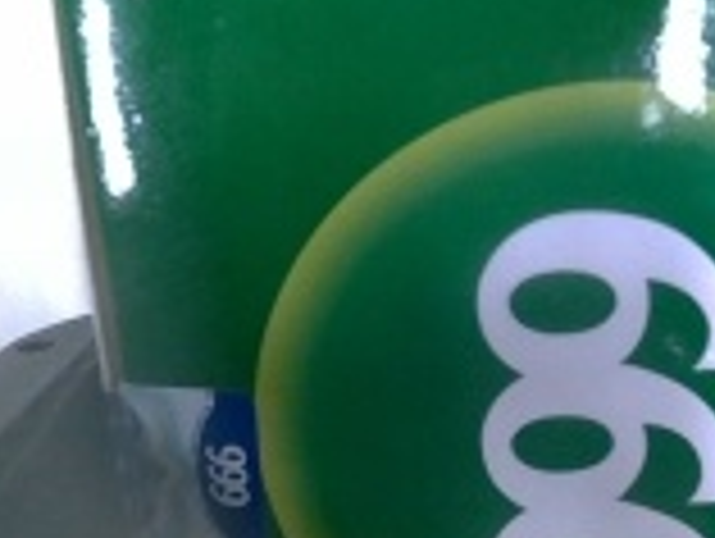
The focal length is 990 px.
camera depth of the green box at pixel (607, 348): 7 centimetres
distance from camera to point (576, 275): 7 centimetres
